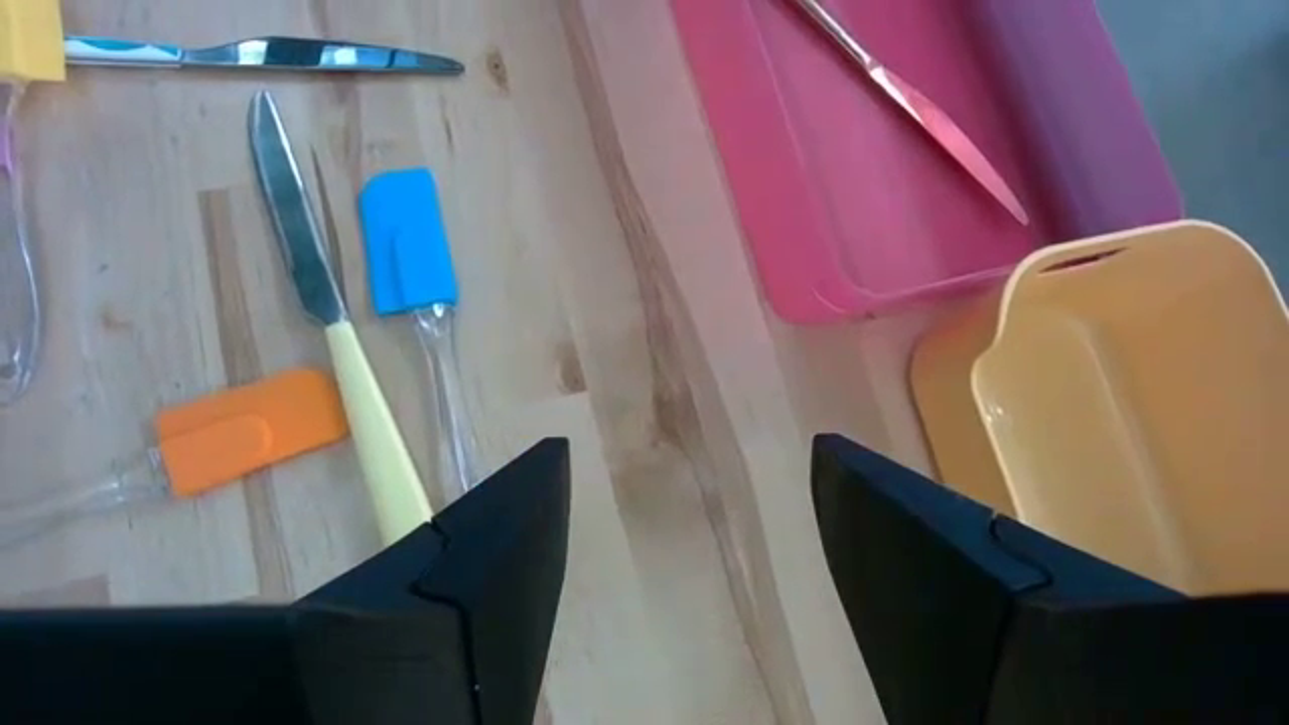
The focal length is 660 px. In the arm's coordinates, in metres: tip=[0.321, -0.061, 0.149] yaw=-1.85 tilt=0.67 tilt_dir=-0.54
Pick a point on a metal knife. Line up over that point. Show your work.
Metal knife: at (270, 53)
Where the gripper would land: (589, 515)
Offset right in the image ≈ -0.139 m
Offset up in the image ≈ 0.184 m
Image right, in the arm's axes = (cos(yaw), sin(yaw)) = (cos(-1.85), sin(-1.85)) = (-0.276, -0.961)
Image up, in the arm's axes = (-sin(yaw), cos(yaw)) = (0.961, -0.276)
Move = offset right * image right + offset up * image up = -0.139 * (-0.276, -0.961) + 0.184 * (0.961, -0.276) = (0.215, 0.083) m
Goal = tip + move = (0.321, -0.061) + (0.215, 0.083) = (0.536, 0.022) m
Distance to move = sqrt(0.215^2 + 0.083^2) = 0.230 m
Lined up before moving (within 0.02 m)? 0.230 >= 0.02, so no
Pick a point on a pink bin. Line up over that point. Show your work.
Pink bin: at (879, 234)
Where the gripper would land: (589, 515)
Offset right in the image ≈ 0.143 m
Offset up in the image ≈ 0.138 m
Image right, in the arm's axes = (cos(yaw), sin(yaw)) = (cos(-1.85), sin(-1.85)) = (-0.276, -0.961)
Image up, in the arm's axes = (-sin(yaw), cos(yaw)) = (0.961, -0.276)
Move = offset right * image right + offset up * image up = 0.143 * (-0.276, -0.961) + 0.138 * (0.961, -0.276) = (0.093, -0.176) m
Goal = tip + move = (0.321, -0.061) + (0.093, -0.176) = (0.414, -0.237) m
Distance to move = sqrt(0.093^2 + (-0.176)^2) = 0.199 m
Lined up before moving (within 0.02 m)? 0.199 >= 0.02, so no
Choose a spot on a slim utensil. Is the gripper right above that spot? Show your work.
Slim utensil: at (919, 107)
Where the gripper would land: (589, 515)
Offset right in the image ≈ 0.169 m
Offset up in the image ≈ 0.210 m
Image right, in the arm's axes = (cos(yaw), sin(yaw)) = (cos(-1.85), sin(-1.85)) = (-0.276, -0.961)
Image up, in the arm's axes = (-sin(yaw), cos(yaw)) = (0.961, -0.276)
Move = offset right * image right + offset up * image up = 0.169 * (-0.276, -0.961) + 0.210 * (0.961, -0.276) = (0.155, -0.220) m
Goal = tip + move = (0.321, -0.061) + (0.155, -0.220) = (0.476, -0.281) m
Distance to move = sqrt(0.155^2 + (-0.220)^2) = 0.269 m
Lined up (within 0.02 m)? 0.269 >= 0.02, so no
